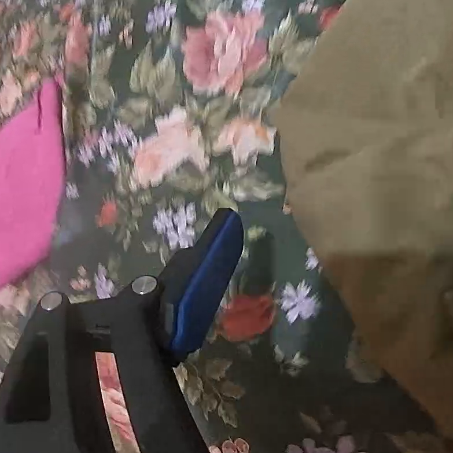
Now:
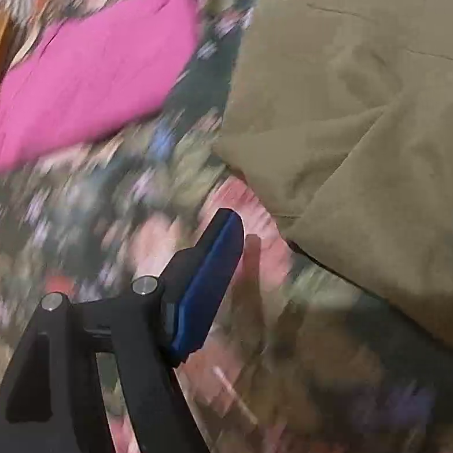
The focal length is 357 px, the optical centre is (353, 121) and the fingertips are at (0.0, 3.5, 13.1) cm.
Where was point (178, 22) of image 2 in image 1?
[51, 149]
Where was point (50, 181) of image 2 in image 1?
out of view
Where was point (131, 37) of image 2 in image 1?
[20, 168]
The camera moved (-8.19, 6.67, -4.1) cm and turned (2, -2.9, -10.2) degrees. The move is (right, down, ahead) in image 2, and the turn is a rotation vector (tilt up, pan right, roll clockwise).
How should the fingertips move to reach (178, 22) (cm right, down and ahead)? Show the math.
Same point in image 1: (51, 149)
Lens distortion: too large to triangulate
Estimated depth: about 24.8 cm
Right of the camera: about -13.7 cm
Down from the camera: about -7.7 cm
Offset = (right, down, depth) - fingertips = (-13.7, -7.7, 24.8) - (0.0, 3.5, 13.1) = (-13.7, -11.2, 11.7) cm
Would the fingertips close on that exact spot? no
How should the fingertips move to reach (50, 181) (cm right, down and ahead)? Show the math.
Same point in image 1: out of view, so can't triangulate
Estimated depth: about 17.0 cm
Right of the camera: about -20.2 cm
Down from the camera: about 4.0 cm
Offset = (right, down, depth) - fingertips = (-20.2, 4.0, 17.0) - (0.0, 3.5, 13.1) = (-20.2, 0.5, 3.9) cm
Would the fingertips close on that exact spot? no
